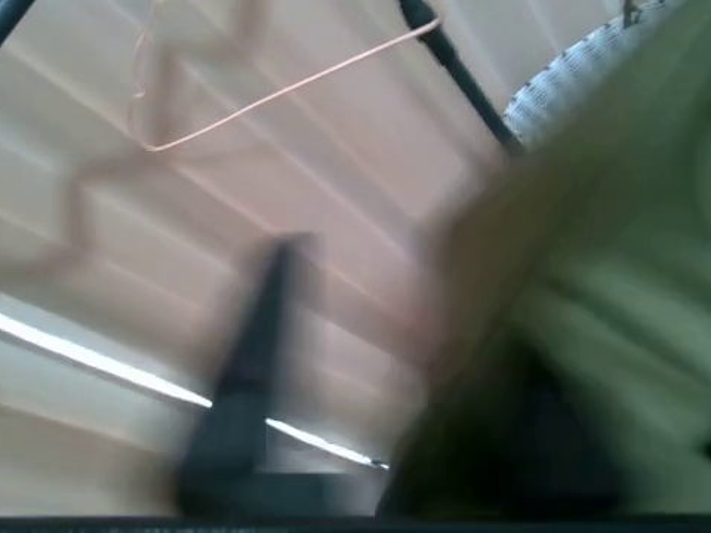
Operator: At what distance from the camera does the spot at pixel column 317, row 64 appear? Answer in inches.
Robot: 27.4 in
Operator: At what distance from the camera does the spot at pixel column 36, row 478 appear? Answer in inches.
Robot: 23.8 in
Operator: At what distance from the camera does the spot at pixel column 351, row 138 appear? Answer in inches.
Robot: 30.2 in
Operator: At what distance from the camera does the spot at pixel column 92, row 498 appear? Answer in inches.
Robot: 26.0 in
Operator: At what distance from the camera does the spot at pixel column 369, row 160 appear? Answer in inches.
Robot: 31.5 in
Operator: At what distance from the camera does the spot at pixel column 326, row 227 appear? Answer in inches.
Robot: 30.3 in
